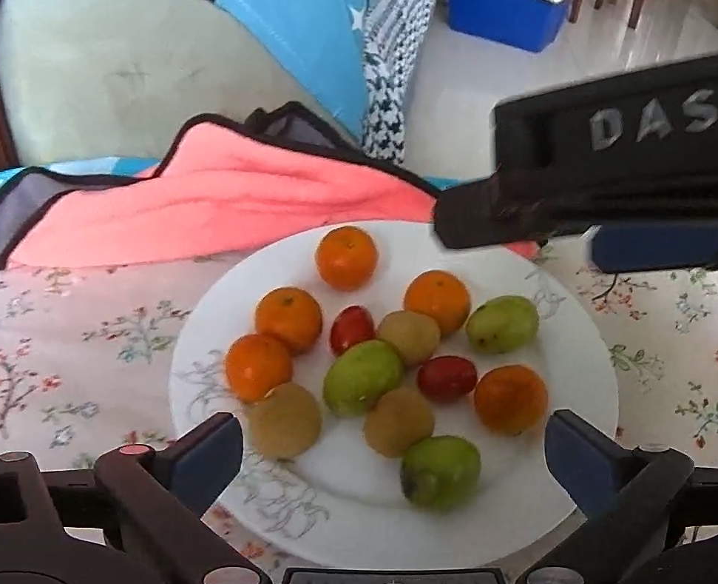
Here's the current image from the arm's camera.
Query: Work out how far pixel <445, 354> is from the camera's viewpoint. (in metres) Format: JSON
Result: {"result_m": 0.266}
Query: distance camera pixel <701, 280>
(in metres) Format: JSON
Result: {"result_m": 0.322}
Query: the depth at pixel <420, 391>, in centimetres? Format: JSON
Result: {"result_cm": 24.5}
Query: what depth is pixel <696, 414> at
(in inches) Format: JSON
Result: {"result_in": 9.7}
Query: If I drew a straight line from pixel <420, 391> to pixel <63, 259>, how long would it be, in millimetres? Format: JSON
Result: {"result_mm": 228}
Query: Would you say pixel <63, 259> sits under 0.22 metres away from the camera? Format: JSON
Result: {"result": false}
